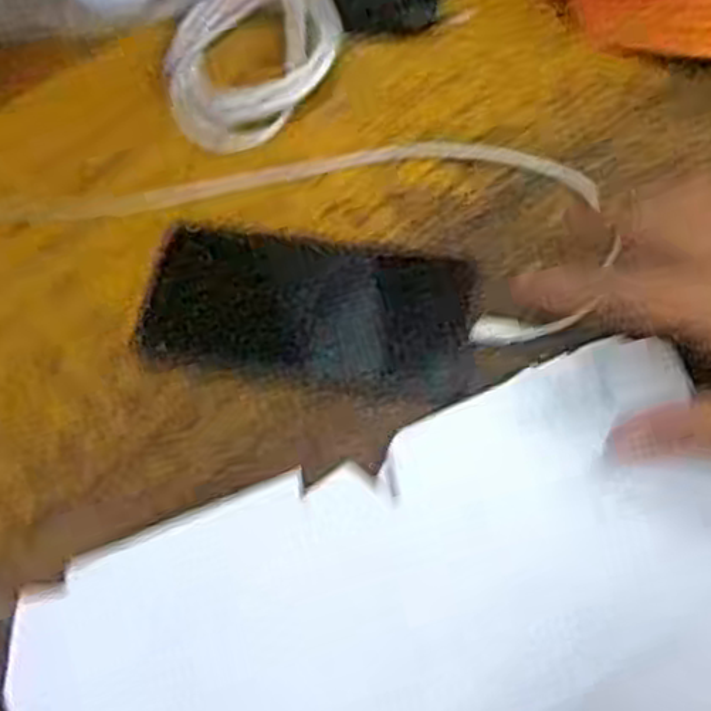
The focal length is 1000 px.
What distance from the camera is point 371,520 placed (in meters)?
0.449

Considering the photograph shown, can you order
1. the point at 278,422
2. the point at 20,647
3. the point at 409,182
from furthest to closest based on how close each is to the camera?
1. the point at 409,182
2. the point at 278,422
3. the point at 20,647

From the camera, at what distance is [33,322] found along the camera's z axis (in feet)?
1.725

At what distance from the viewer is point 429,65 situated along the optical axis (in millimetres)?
572

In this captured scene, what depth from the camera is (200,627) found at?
17.08 inches

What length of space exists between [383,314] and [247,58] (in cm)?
15.9

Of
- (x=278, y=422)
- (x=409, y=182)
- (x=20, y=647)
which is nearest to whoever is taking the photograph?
(x=20, y=647)

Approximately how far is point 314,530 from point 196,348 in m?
0.113

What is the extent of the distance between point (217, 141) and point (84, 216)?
0.079 m

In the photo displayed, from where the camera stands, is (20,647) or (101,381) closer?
(20,647)

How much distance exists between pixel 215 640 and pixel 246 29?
317mm

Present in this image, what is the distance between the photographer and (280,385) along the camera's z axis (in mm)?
494

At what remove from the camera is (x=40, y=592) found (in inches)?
17.53

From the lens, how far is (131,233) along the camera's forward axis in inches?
20.95

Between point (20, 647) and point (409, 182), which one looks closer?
point (20, 647)

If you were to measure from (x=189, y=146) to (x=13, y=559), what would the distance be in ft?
0.752

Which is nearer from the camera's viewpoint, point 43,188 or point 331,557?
point 331,557

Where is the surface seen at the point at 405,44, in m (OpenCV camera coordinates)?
(0.030, -0.169, 0.568)

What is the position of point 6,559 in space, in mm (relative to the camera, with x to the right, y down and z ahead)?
(-157, 94, 470)

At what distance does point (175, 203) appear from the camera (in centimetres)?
53.7

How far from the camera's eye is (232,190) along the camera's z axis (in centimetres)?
54.1

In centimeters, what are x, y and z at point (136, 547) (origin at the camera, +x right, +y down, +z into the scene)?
(-9.6, 8.7, 45.5)

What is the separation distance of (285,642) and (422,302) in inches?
6.96
